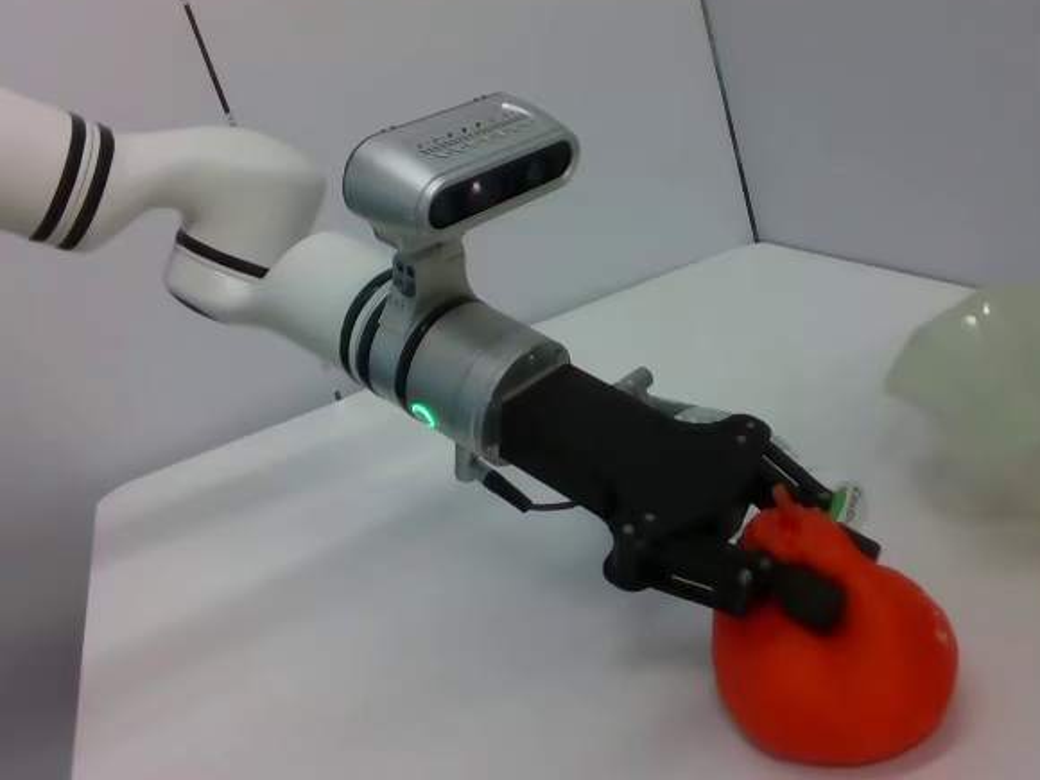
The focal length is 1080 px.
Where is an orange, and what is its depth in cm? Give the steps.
Location: (841, 671)
Endpoints: (751, 743), (888, 567)
Span in the image = sqrt((888 - 751)^2 + (743 - 567)^2) = 223 px
Physical span ≈ 7.8 cm
Distance = focal length * physical span / span in the image = 1080 * 7.8 / 223 = 37.8 cm
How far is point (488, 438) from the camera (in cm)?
44.0
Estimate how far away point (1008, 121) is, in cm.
66.0
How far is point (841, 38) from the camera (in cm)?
78.1
